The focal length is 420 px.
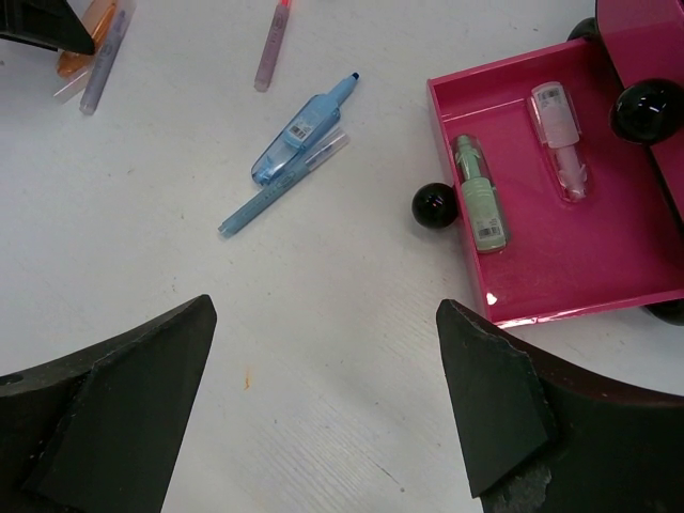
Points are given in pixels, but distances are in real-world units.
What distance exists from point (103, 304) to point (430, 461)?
26.2 centimetres

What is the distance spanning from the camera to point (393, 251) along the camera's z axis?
0.295 metres

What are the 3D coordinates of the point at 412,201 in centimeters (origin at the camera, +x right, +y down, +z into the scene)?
(4.6, -4.1, 27.7)

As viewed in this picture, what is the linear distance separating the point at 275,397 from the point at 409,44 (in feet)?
0.955

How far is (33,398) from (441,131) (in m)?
0.249

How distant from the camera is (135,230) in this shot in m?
0.331

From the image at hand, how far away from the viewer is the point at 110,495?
0.086 metres

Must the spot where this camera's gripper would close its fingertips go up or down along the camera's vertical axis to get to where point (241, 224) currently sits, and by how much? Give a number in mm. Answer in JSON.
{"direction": "up", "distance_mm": 45}

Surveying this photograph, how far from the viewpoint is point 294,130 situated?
12.47 inches

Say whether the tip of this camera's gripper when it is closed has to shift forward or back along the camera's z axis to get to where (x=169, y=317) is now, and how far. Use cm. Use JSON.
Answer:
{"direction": "back", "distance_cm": 3.0}

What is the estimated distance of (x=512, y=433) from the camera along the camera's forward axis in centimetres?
8.7

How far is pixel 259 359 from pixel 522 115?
0.252m

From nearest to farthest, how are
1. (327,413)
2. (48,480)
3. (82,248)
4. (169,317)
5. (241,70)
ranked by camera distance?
(48,480), (169,317), (327,413), (82,248), (241,70)

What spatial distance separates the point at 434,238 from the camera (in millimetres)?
293

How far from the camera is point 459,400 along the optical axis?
4.95 inches

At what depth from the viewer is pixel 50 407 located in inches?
2.64

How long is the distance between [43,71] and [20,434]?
0.453 m

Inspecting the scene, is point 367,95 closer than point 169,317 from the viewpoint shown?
No

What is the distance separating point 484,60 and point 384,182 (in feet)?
0.418

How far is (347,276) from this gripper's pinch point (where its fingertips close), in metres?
0.146

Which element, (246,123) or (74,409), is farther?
(246,123)

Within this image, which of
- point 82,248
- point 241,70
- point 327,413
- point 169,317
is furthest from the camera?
point 241,70

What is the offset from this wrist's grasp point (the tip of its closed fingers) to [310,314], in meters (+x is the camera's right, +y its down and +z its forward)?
(-0.016, 0.020, 0.143)

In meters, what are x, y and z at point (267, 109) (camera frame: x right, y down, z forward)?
(-0.061, -0.125, 0.341)

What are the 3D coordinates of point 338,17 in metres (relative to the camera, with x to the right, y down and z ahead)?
(-0.004, -0.209, 0.355)

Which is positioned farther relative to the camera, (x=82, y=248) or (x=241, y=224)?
(x=82, y=248)

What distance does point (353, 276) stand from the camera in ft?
0.967
